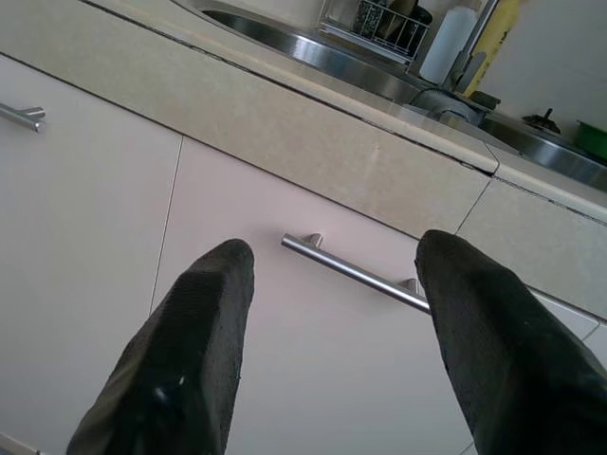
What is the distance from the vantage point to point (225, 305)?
0.070 metres

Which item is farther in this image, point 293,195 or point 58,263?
point 58,263

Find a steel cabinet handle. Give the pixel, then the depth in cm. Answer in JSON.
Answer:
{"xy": [356, 273], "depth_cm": 32.8}

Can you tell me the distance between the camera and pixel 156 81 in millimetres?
321

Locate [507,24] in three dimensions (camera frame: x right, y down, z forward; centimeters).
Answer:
(36.1, -35.3, 67.7)

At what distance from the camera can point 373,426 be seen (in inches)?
17.33

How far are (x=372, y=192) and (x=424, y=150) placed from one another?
0.053 metres

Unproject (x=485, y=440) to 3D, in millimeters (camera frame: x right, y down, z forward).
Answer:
(32, 38, 68)

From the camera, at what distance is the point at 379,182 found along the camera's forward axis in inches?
12.15

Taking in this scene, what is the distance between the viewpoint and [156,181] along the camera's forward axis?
0.371 meters

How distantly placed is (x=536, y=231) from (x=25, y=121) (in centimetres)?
45.4

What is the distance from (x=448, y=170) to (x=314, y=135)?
106 mm

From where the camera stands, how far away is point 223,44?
0.301 m

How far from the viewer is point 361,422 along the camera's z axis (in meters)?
0.442

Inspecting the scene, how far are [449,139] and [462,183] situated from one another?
3.5 cm

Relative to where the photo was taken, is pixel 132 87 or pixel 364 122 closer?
pixel 364 122

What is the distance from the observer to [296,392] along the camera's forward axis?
448 millimetres
